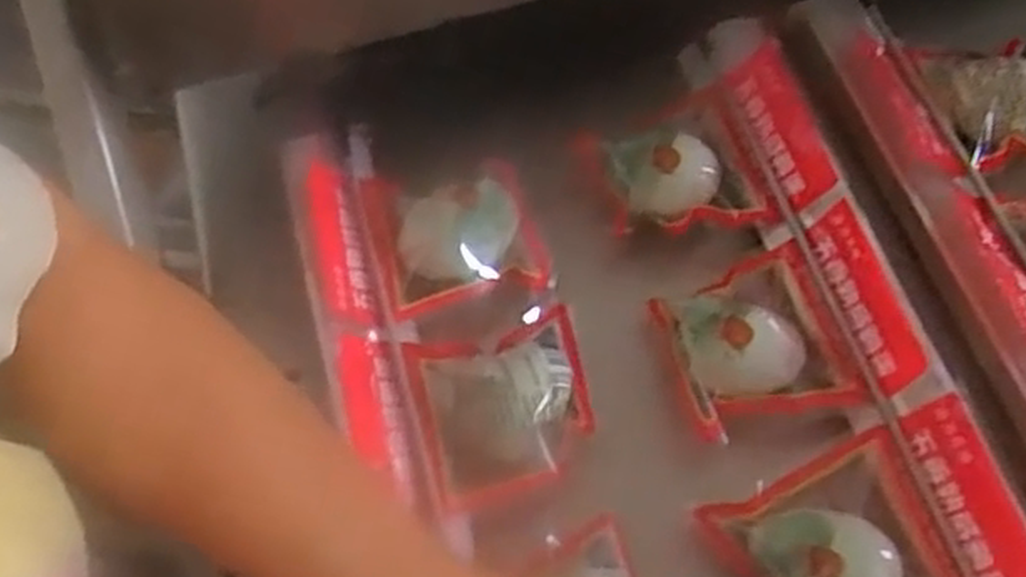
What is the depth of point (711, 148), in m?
0.46
